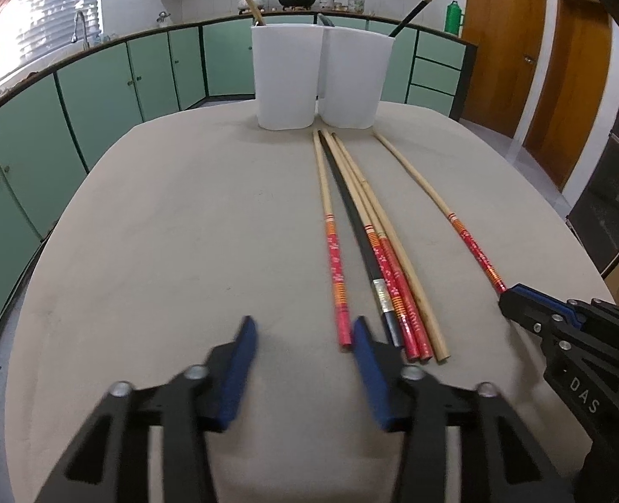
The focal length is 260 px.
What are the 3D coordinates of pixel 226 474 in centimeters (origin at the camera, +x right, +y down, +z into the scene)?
(-3.4, 9.2, 7.5)

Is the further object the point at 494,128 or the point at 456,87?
the point at 494,128

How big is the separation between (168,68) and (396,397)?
2.06 m

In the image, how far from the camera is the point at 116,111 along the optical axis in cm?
101.3

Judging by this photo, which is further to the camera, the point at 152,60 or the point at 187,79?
the point at 187,79

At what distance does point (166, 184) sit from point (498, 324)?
0.27 metres

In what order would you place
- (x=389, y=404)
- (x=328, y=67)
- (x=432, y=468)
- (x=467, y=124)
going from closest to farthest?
(x=432, y=468)
(x=389, y=404)
(x=328, y=67)
(x=467, y=124)

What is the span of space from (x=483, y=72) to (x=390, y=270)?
286.2 cm

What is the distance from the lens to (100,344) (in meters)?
0.11

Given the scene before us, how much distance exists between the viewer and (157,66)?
3.894 feet

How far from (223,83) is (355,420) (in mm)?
2424

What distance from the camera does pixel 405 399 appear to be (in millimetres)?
67

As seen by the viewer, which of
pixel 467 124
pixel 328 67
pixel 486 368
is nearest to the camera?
pixel 486 368

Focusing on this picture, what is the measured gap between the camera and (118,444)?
0.04m

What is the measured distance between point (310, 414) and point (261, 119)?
11.11 inches

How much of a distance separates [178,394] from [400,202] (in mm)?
188

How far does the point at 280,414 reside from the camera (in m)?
0.10

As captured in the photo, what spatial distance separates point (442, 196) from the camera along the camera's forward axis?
0.20m

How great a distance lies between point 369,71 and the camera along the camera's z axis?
0.748ft

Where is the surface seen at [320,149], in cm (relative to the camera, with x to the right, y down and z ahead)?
(1.1, -9.8, 23.9)

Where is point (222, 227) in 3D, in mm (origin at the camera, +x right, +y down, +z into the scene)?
(-57, -16, 167)

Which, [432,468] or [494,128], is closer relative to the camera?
[432,468]

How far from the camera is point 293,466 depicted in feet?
0.27
